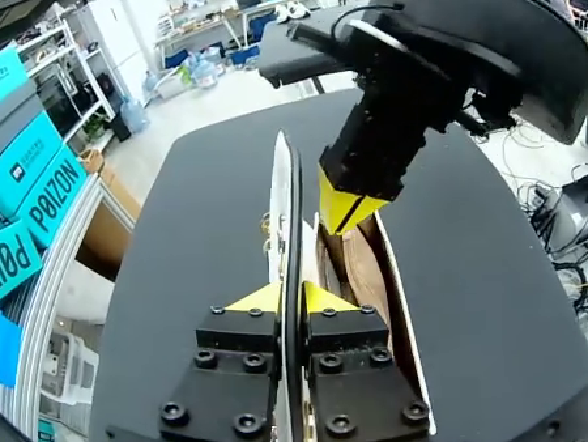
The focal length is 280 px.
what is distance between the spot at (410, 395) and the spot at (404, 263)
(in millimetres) 302 millimetres
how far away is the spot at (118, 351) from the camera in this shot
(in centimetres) 34.0 centimetres
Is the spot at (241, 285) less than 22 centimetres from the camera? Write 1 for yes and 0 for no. 0
